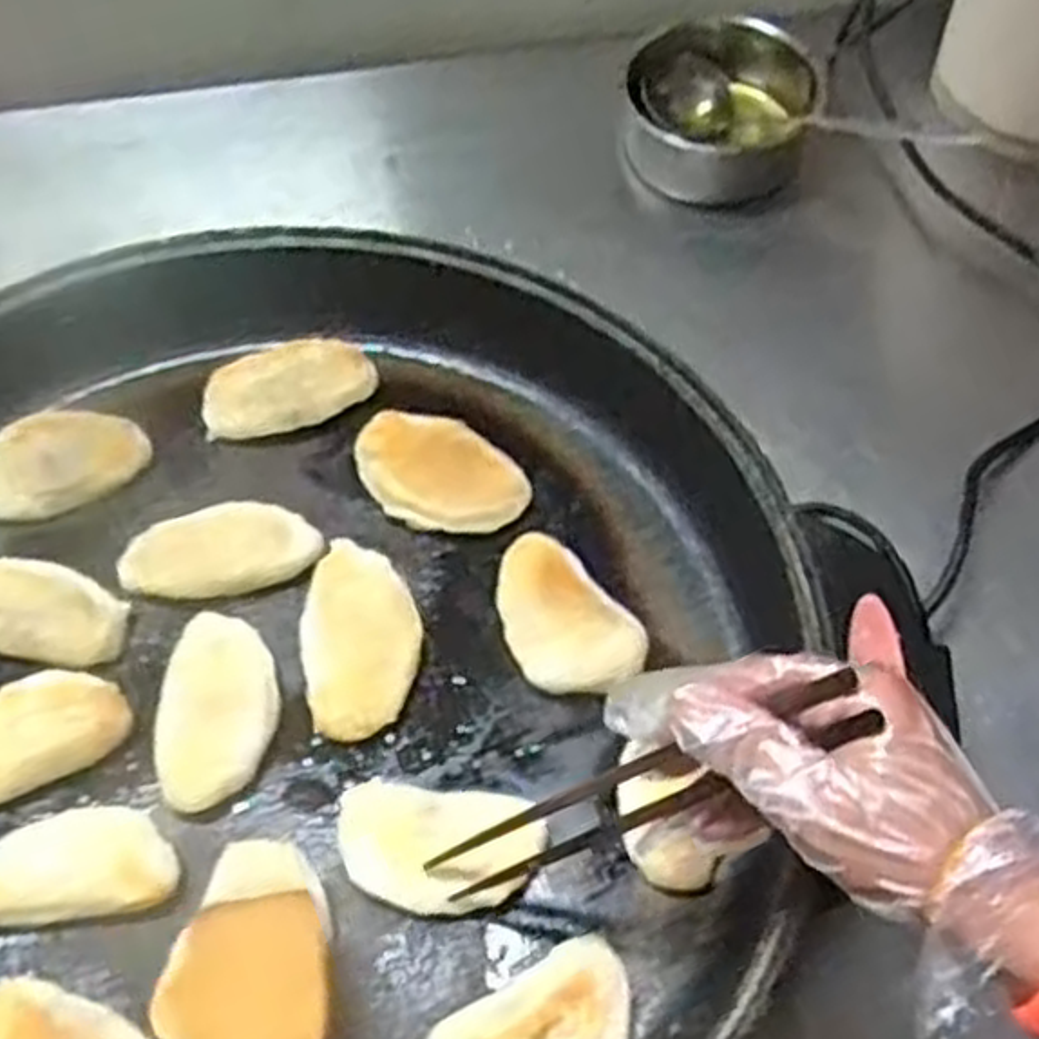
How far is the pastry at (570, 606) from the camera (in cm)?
60.9
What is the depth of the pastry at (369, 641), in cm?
60.8
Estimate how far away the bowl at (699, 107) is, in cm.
84.0
